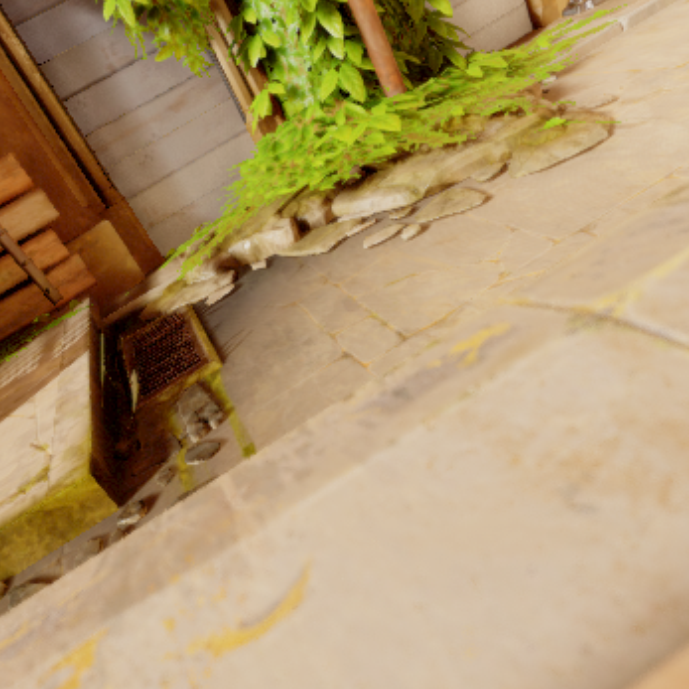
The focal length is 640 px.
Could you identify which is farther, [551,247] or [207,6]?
[207,6]

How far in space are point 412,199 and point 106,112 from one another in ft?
8.33

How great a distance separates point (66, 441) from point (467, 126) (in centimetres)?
297

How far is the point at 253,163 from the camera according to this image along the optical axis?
483 centimetres

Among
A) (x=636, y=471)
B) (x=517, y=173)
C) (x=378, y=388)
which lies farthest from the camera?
(x=517, y=173)

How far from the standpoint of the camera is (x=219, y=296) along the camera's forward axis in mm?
3915

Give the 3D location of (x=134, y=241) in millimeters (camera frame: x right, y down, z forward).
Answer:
(-1667, -816, 4914)

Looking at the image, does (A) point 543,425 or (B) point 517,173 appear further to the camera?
(B) point 517,173

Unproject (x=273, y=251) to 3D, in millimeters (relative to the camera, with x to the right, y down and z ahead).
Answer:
(-476, -614, 4135)

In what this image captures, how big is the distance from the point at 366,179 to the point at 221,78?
1.68 m

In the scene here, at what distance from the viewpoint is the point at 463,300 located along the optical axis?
2678mm

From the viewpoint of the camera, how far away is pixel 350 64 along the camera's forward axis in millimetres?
4714

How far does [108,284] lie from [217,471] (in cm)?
288

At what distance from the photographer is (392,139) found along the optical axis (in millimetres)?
4282

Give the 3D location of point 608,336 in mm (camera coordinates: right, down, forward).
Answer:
(114, -4, 284)

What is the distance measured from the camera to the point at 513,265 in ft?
9.01

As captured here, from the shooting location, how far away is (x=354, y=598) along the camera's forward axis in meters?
0.23

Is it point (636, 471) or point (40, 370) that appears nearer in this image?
point (636, 471)

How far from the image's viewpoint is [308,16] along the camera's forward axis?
4.46 metres

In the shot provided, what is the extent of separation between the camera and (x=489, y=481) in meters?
0.25

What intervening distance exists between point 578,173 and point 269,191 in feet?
7.24

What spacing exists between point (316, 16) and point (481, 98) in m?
1.39

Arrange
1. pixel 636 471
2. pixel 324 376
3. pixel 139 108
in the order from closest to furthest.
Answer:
pixel 636 471 < pixel 324 376 < pixel 139 108
